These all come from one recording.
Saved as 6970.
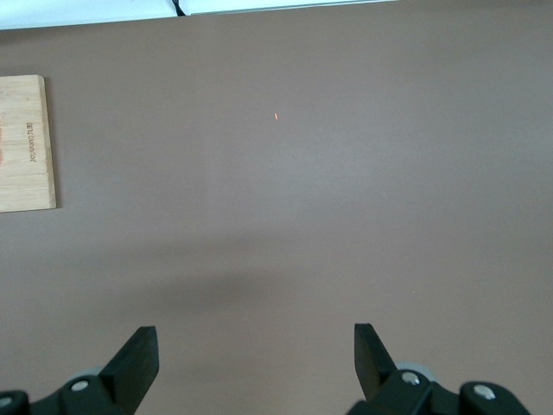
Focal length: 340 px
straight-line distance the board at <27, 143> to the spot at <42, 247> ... 18.9 cm
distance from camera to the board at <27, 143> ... 59.0 cm
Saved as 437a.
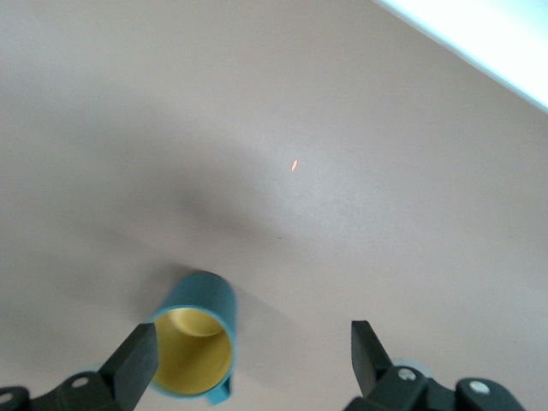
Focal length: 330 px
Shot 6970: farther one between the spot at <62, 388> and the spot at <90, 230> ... the spot at <90, 230>
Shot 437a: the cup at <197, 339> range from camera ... 35.3 cm
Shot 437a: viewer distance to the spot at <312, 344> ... 36.8 cm
